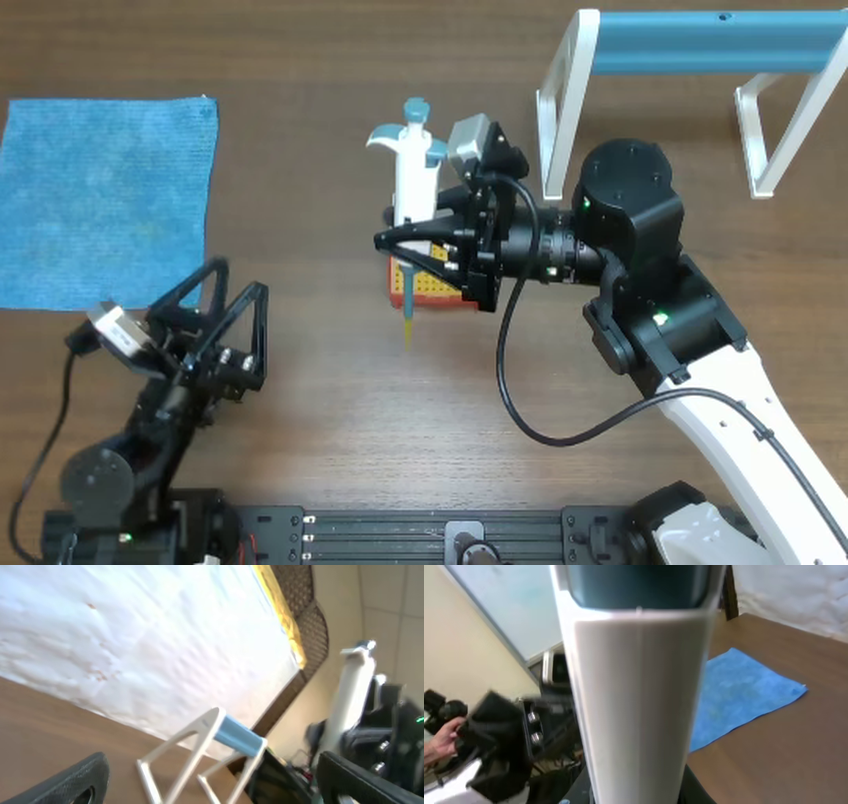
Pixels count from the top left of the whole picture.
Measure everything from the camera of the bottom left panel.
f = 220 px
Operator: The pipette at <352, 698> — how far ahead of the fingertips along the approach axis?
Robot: around 153mm
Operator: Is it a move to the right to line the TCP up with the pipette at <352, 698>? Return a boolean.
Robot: true
